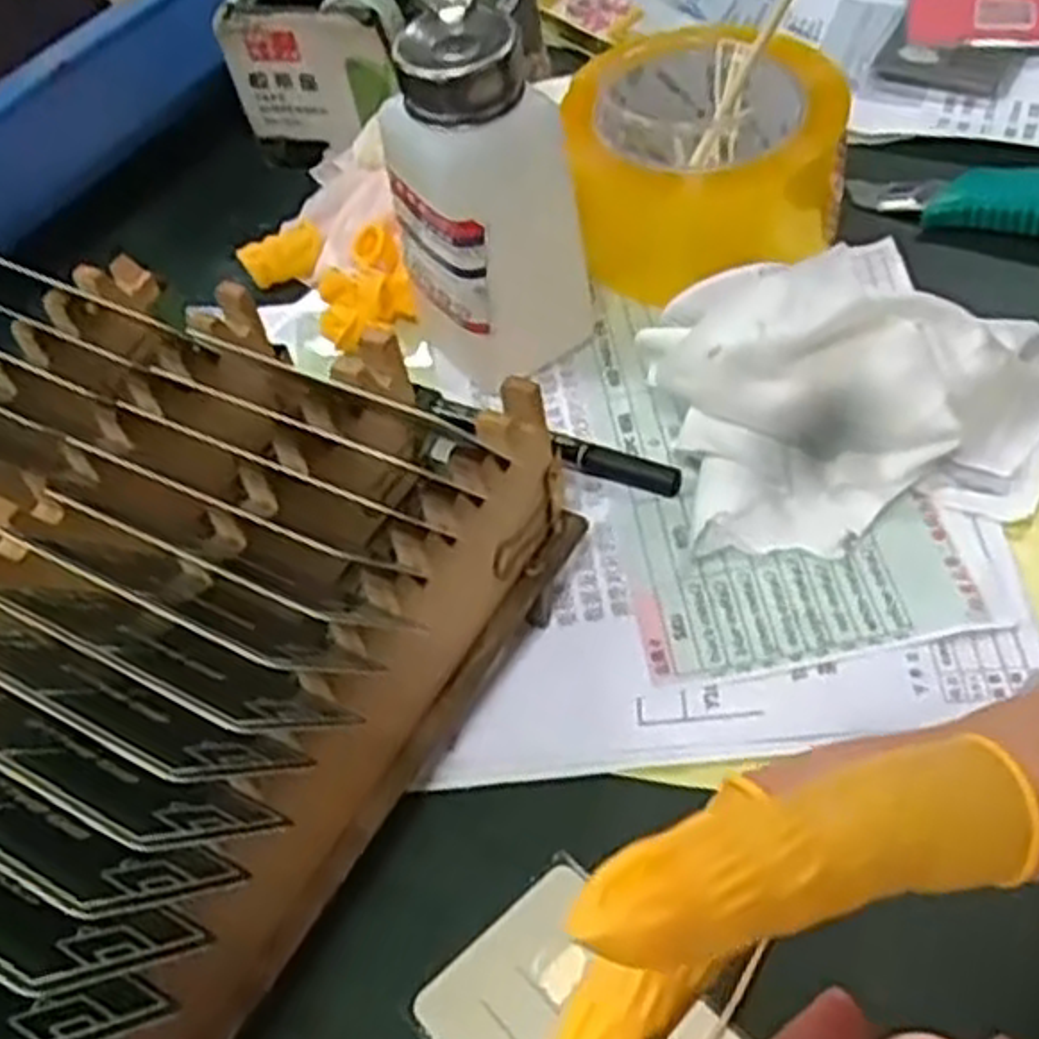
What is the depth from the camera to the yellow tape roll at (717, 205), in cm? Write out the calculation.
Edges: (560, 110), (851, 110)
True span across the line of sight: about 11.4 cm
Span in the image = 851 - 560 = 291 px
Focal length: about 1150 px
Distance from the camera = focal length * true span / span in the image = 1150 * 11.4 / 291 = 45.1 cm
